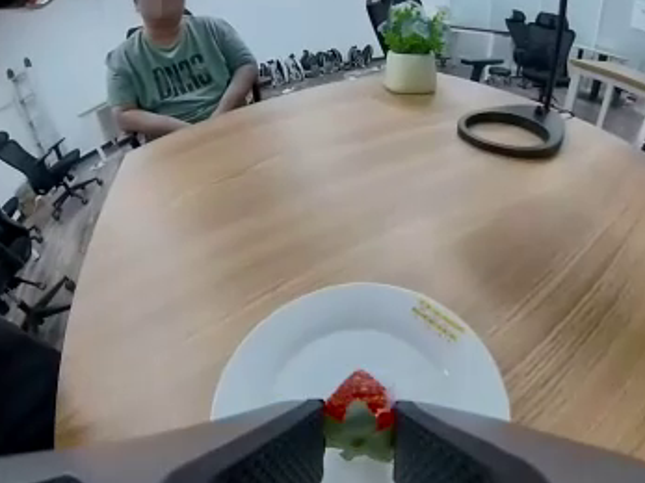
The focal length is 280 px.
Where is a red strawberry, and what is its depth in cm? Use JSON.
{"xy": [359, 405], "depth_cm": 9.1}
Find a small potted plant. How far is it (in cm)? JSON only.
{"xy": [411, 49], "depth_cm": 45.3}
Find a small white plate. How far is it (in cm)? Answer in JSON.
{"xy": [324, 335], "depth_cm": 16.3}
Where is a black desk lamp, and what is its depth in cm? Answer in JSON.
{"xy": [513, 130], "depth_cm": 36.6}
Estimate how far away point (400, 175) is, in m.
0.292
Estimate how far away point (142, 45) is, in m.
0.720
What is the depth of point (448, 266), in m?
0.202
